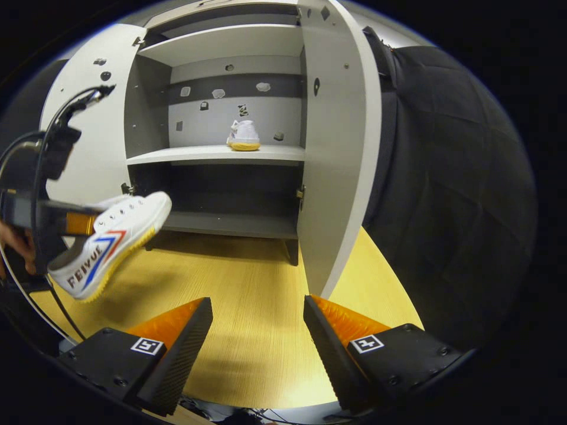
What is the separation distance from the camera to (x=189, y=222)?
45.2cm

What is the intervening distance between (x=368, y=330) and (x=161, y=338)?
11.7 centimetres

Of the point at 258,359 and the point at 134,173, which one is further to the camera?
the point at 134,173

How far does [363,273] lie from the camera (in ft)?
1.601

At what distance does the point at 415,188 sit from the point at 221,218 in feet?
2.865

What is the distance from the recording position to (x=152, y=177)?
504mm

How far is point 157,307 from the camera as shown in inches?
12.13

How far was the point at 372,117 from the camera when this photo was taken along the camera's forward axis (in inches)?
4.85

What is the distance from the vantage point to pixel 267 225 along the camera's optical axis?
0.474 metres

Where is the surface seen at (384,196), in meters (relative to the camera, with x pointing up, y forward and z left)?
(0.108, 0.978, -0.591)

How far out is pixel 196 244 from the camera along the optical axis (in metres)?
0.559

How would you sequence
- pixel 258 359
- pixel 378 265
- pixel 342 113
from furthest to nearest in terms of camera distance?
pixel 378 265 > pixel 258 359 > pixel 342 113

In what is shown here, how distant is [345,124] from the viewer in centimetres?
16.5

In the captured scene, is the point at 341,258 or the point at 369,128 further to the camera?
the point at 341,258

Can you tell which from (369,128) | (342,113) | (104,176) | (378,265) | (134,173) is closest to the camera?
(369,128)

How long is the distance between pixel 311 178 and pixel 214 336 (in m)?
0.395

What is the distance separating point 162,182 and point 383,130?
1.077 metres

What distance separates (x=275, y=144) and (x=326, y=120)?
1.430 feet

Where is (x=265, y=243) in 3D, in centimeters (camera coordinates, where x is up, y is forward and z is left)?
(-11.5, 60.5, 5.7)

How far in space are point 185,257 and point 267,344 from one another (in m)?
0.370

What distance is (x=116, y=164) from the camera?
313 mm

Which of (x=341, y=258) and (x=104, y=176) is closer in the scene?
(x=341, y=258)

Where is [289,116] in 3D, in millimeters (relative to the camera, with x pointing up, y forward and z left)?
(378, 579, -34)
